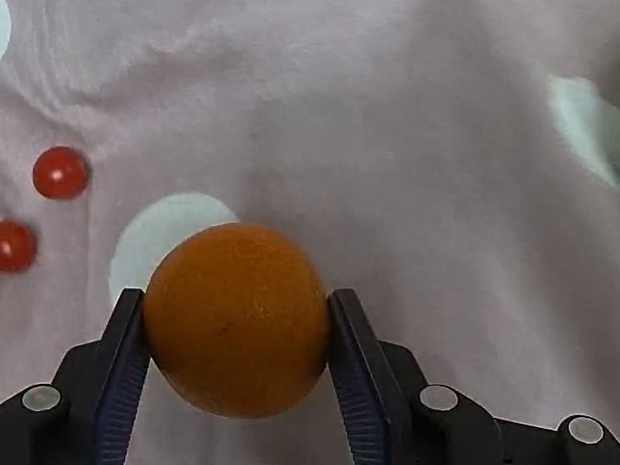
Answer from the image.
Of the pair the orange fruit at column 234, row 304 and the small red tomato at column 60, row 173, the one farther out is the small red tomato.
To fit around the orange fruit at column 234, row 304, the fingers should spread 4.1 centimetres.
